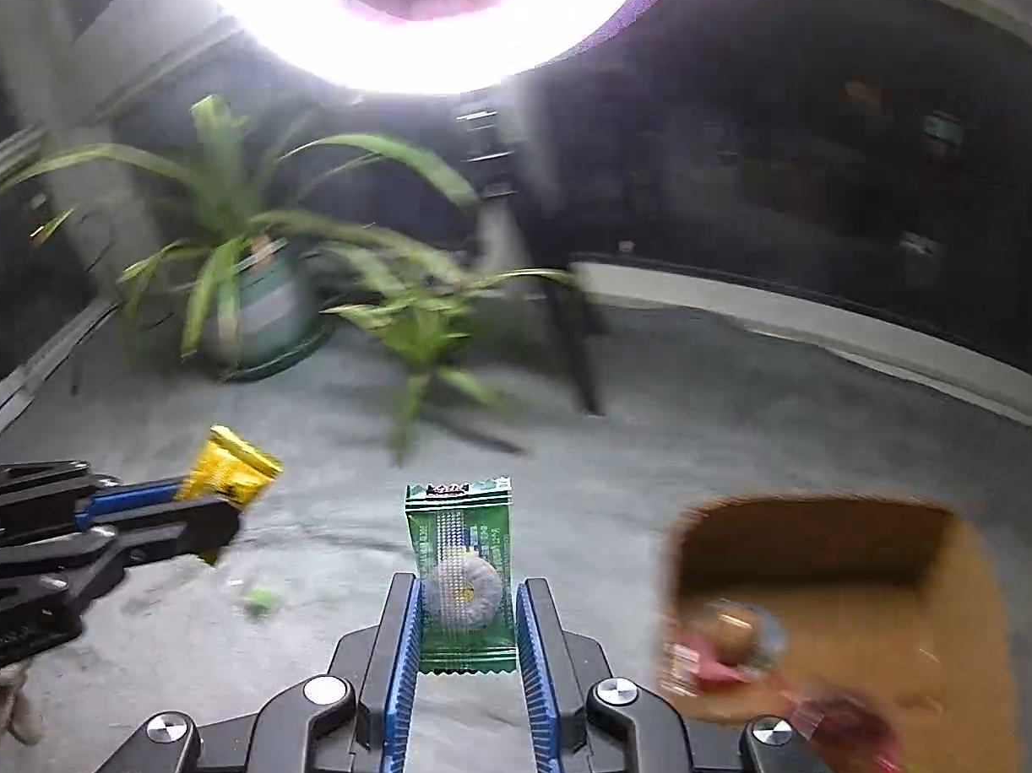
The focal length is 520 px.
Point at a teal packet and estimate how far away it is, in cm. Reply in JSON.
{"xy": [458, 522], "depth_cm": 12.6}
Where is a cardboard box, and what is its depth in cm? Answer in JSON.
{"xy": [884, 598], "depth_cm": 20.8}
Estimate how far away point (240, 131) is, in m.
0.326
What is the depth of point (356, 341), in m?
0.476
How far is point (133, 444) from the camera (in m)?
0.444
